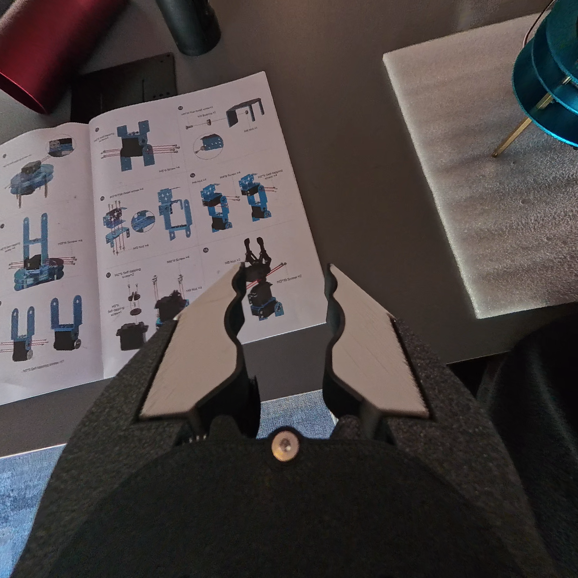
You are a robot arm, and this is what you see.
(1) Work out how far the open instruction booklet at (150,225) is from the camera's viewpoint. Answer in cm.
Solution: 24.0 cm or so.
(2) The black plate at (125,84) to the open instruction booklet at (150,225), how far? Answer in cm.
Solution: Best guess: 19.5 cm.
(3) Who's farther from the camera here, the black plate at (125,84) or the spot at (284,342)?
Solution: The black plate at (125,84) sits farther back.
(4) Give me the range from the camera to the dark grey cylinder at (194,25). Answer in cm.
Solution: That's 26.2 cm.
(5) I'd like the distance from the camera to the spot at (267,336). Answer in cm.
Solution: 20.7 cm, roughly.
(6) Quick one: depth of the dark red cylinder at (40,53)? Answer in cm.
Solution: The camera is 25.7 cm from the dark red cylinder at (40,53).
(7) Camera-to-spot at (82,162) range? Answer in cm.
Solution: About 26.2 cm from the camera.
(8) How much distance separates the camera from the spot at (306,263)? Answer in cm.
Solution: That's 21.8 cm.
